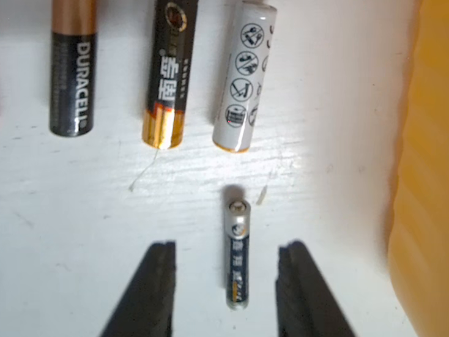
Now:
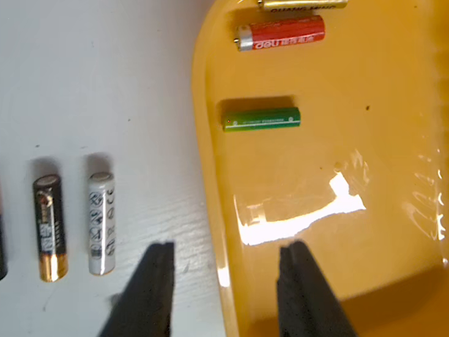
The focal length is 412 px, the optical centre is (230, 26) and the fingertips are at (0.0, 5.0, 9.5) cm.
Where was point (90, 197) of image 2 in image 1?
[241, 32]
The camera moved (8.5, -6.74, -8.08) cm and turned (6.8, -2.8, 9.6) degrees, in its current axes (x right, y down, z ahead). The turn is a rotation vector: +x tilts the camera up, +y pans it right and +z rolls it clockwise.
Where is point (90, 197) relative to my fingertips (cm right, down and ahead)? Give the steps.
In image 1: (241, 32)
Lens distortion: small
With the camera's turn undone = (241, 32) rotated by (-6.8, 2.8, -9.6) degrees = (266, 77)
Disparity in x = 266 - 90 = 176 px
Pixels from centre = 266 - 230 = 36 px
Depth = (focal length * move right - pixels from centre * move ahead) / disparity = (412 * 8.5 - 36 * (-8.08)) / 176 = (3502 - (-290.88)) / 176 = 3792.88 / 176 = 21.6 cm
Right of the camera ~ -7.3 cm
Down from the camera ~ 8.4 cm
From the fingertips = (right, down, depth) - fingertips = (-7.3, 8.4, 21.6) - (0.0, 5.0, 9.5) = (-7.3, 3.4, 12.1) cm
Between the fingers? no
